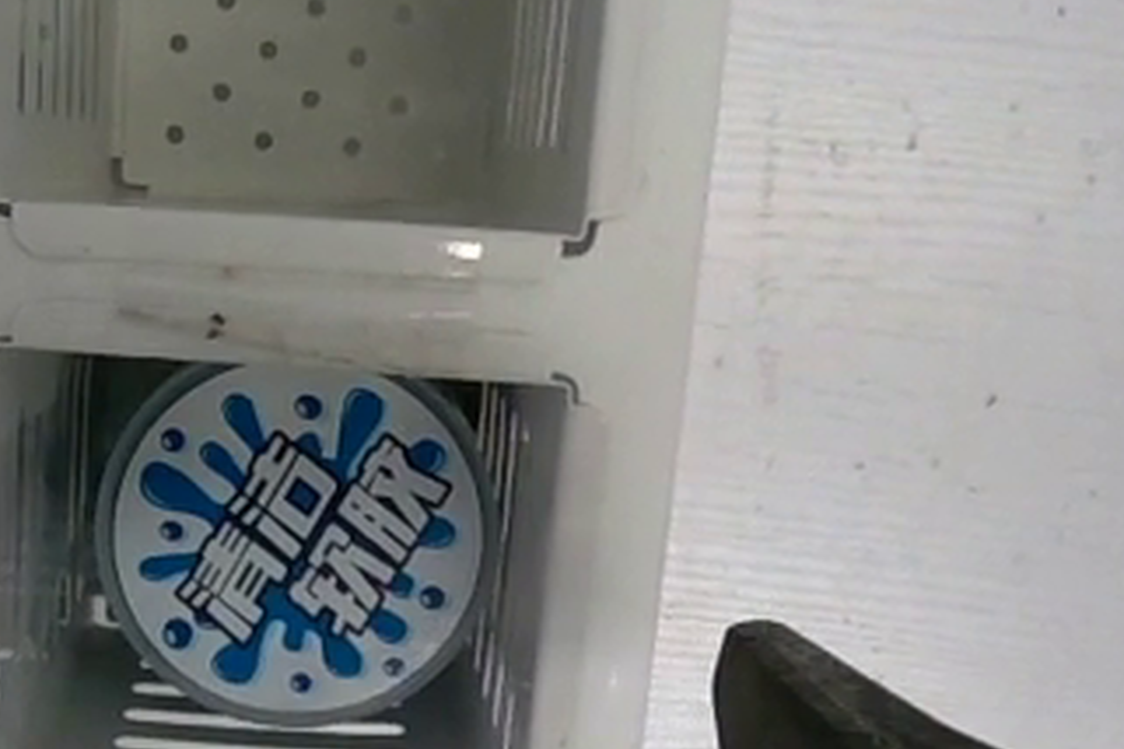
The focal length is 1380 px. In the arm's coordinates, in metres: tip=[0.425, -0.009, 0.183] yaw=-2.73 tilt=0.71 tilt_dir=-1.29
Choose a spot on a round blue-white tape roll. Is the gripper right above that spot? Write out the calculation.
Round blue-white tape roll: at (299, 519)
Going straight down, the gripper lands at: (318, 523)
Gap right in the image ≈ -0.003 m
Gap up in the image ≈ 0.000 m
Image right, in the arm's axes = (cos(yaw), sin(yaw)) = (cos(-2.73), sin(-2.73)) = (-0.916, -0.400)
Image up, in the arm's axes = (-sin(yaw), cos(yaw)) = (0.400, -0.916)
Move = gap right * image right + gap up * image up = -0.003 * (-0.916, -0.400) + 0.000 * (0.400, -0.916) = (0.003, 0.001) m
Target = tip + move = (0.425, -0.009) + (0.003, 0.001) = (0.428, -0.008) m
Length of the move = sqrt(0.003^2 + 0.001^2) = 0.003 m
Lined up (within 0.02 m)? 0.003 < 0.02, so yes
